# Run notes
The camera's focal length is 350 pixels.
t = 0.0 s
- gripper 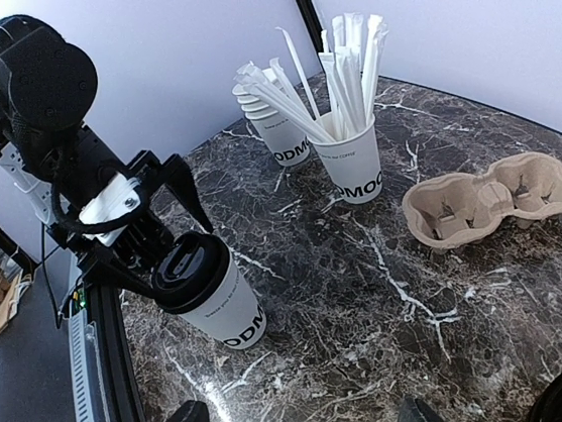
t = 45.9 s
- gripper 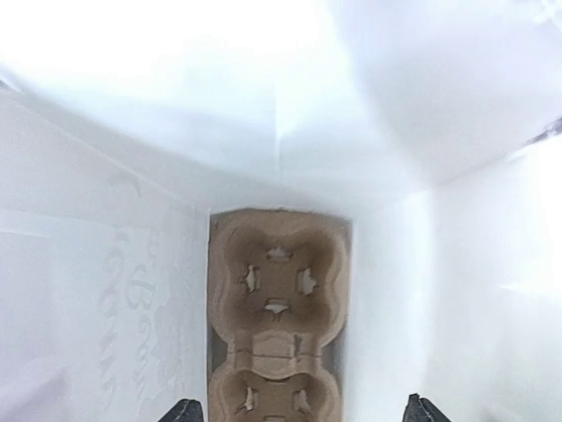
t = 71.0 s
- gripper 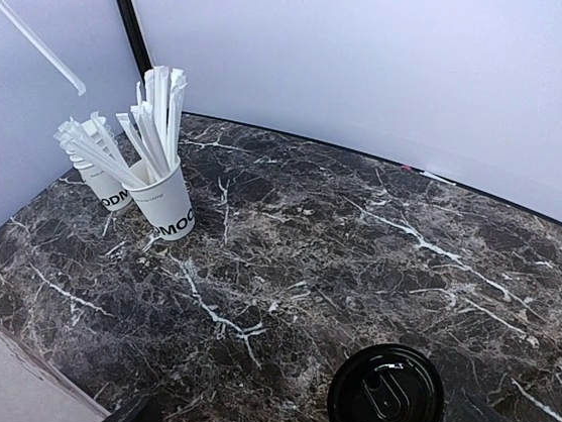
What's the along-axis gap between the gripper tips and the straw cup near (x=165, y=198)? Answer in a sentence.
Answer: In the gripper's forward direction, the gap from the tips to the straw cup near (x=165, y=198) measures 0.355 metres.
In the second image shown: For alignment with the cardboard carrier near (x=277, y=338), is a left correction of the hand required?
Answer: yes
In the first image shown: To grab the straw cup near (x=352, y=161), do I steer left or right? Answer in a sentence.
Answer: To reach the straw cup near (x=352, y=161), the hand has to go right.
